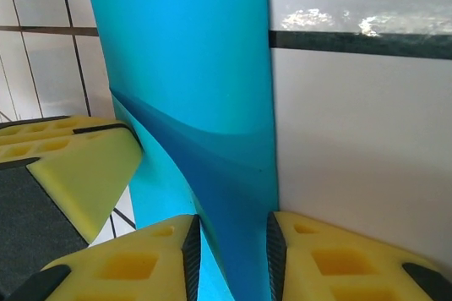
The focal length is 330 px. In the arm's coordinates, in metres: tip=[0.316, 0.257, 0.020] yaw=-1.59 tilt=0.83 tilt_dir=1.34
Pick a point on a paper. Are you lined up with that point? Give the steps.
Paper: at (186, 27)
Going straight down, the gripper lands at: (250, 219)
Offset right in the image ≈ -0.022 m
Offset up in the image ≈ 0.054 m
Image right, in the arm's axes = (cos(yaw), sin(yaw)) = (cos(-1.59), sin(-1.59)) = (-0.019, -1.000)
Image up, in the arm's axes = (-sin(yaw), cos(yaw)) = (1.000, -0.019)
Move = offset right * image right + offset up * image up = -0.022 * (-0.019, -1.000) + 0.054 * (1.000, -0.019) = (0.054, 0.021) m
Target = tip + move = (0.316, 0.257) + (0.054, 0.021) = (0.370, 0.278) m
Length of the move = sqrt(0.054^2 + 0.021^2) = 0.058 m
Lined up (within 0.02 m)? 0.058 >= 0.02, so no
